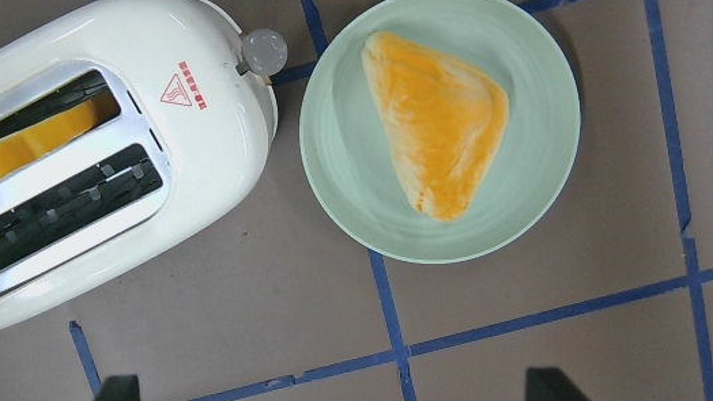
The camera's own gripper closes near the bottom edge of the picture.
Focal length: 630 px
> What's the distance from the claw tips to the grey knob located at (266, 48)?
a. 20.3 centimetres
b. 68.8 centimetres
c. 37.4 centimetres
a
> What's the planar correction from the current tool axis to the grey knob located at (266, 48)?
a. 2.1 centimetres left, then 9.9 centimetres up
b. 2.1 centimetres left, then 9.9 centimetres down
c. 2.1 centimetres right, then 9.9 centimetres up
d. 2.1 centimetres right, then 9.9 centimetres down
a
